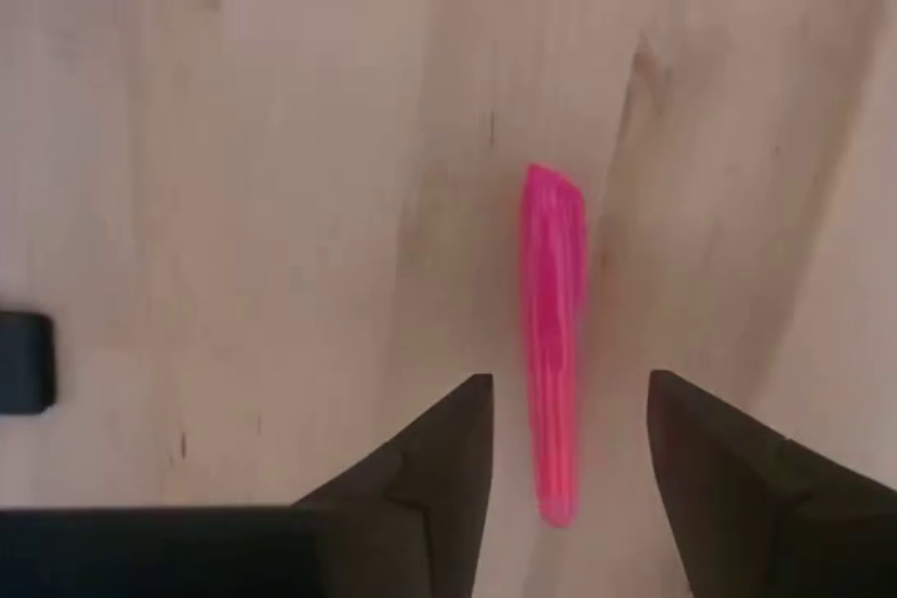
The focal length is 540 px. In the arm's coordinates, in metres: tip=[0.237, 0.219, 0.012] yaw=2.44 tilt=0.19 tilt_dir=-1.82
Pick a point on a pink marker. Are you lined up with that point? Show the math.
Pink marker: pixel (553, 333)
Spot straight below the gripper: (573, 367)
Error right in the picture ≈ -0.004 m
Error up in the picture ≈ 0.008 m
Picture right, in the arm's axes = (cos(yaw), sin(yaw)) = (cos(2.44), sin(2.44)) = (-0.764, 0.645)
Picture up, in the arm's axes = (-sin(yaw), cos(yaw)) = (-0.645, -0.764)
Move = error right × picture right + error up × picture up = -0.004 × (-0.764, 0.645) + 0.008 × (-0.645, -0.764) = (-0.002, -0.009) m
Target = tip + move = (0.237, 0.219) + (-0.002, -0.009) = (0.235, 0.210) m
Distance to move = √((-0.002)² + (-0.009)²) = 0.009 m
Lined up (within 0.02 m)? 0.009 < 0.02, so yes
